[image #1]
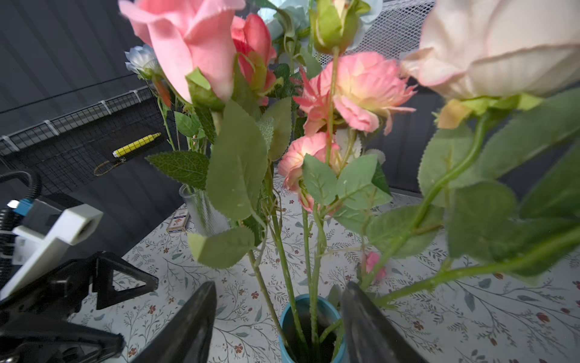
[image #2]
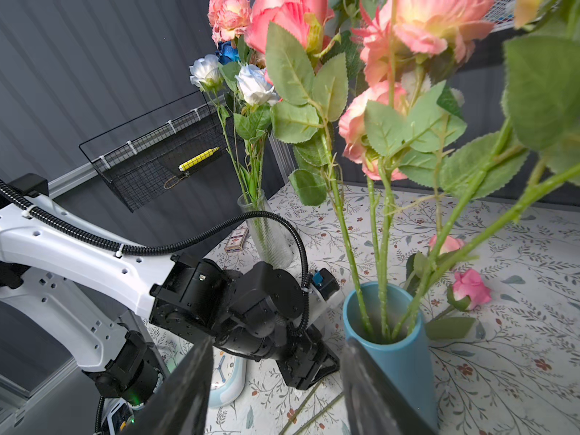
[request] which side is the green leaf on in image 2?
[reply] right
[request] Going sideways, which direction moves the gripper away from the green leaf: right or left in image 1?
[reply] right
